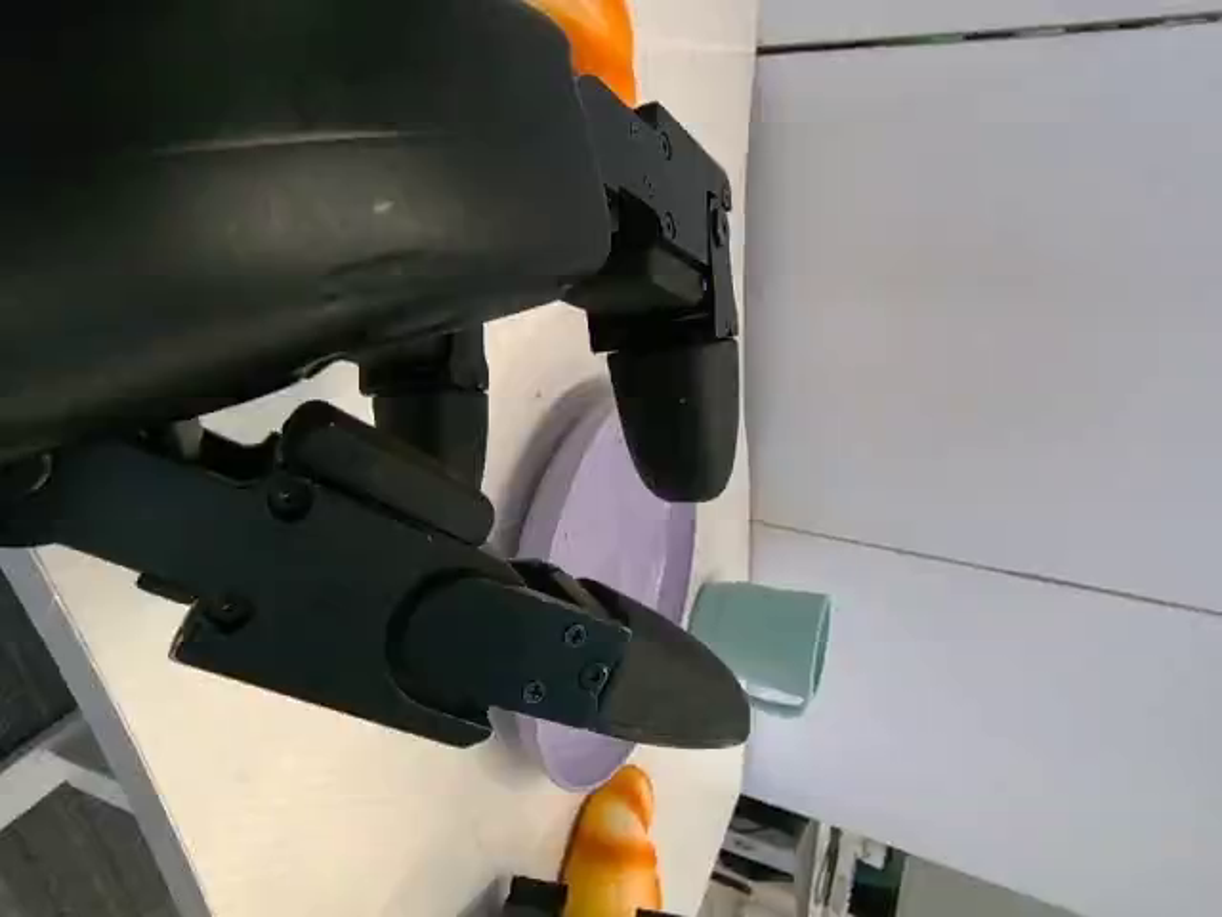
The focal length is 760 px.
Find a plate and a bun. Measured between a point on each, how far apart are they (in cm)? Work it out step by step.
Plate: pixel (638, 553), depth ~ 44.5 cm
Bun: pixel (615, 849), depth ~ 40.8 cm
Difference in the image plane ~ 15.9 cm
Depth difference = 44.5 - 40.8 = 3.7 cm
Straight-line distance = sqrt(difference in the image plane**2 + depth difference**2) = sqrt(15.9**2 + 3.7**2) = 16.3 cm
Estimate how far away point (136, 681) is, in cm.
16.2
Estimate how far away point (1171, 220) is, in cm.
47.9
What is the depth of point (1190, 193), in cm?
47.0
